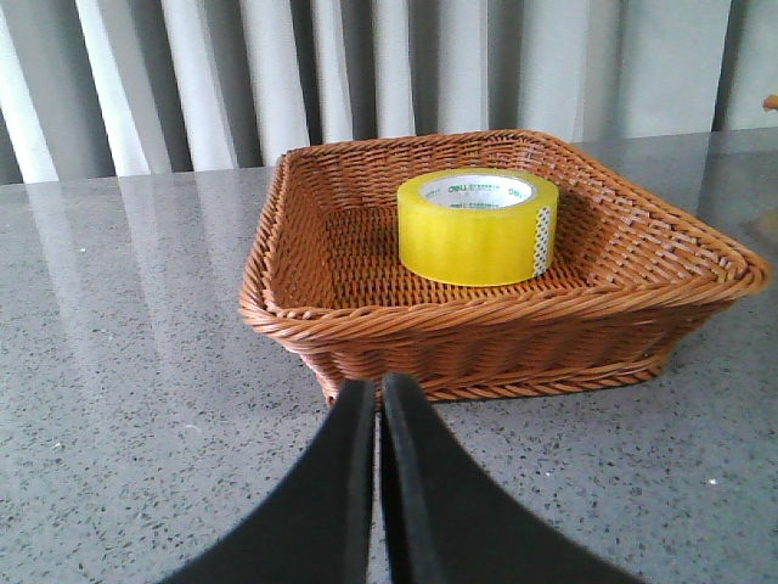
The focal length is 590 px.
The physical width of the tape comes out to 11 cm.
